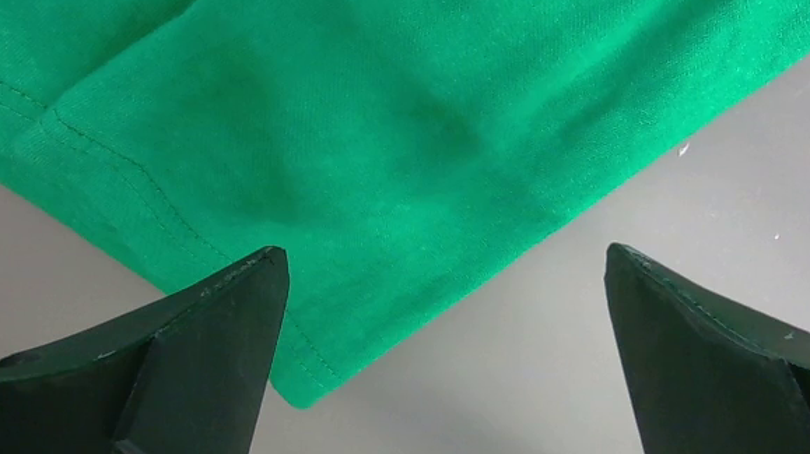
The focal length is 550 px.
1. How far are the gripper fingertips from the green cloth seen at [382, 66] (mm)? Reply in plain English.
It measures 55 millimeters.
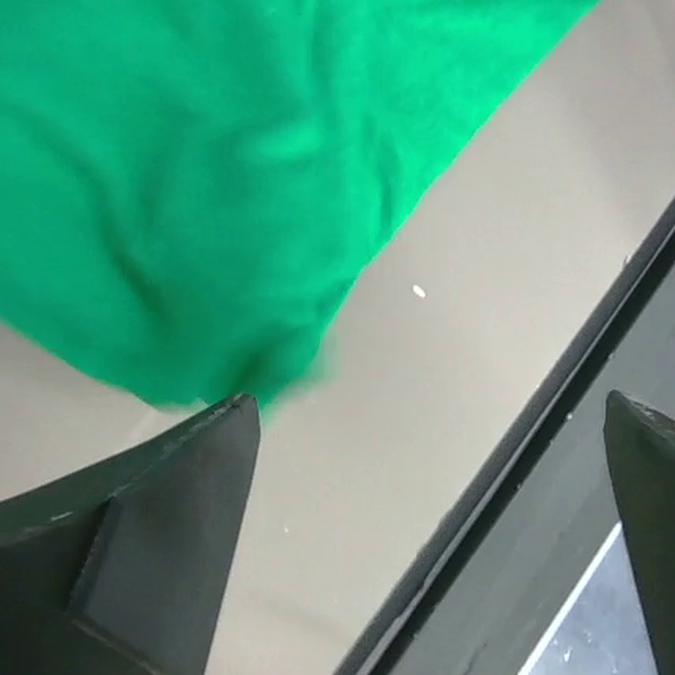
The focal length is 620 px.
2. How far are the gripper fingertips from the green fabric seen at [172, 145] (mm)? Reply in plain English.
It measures 150 millimeters.
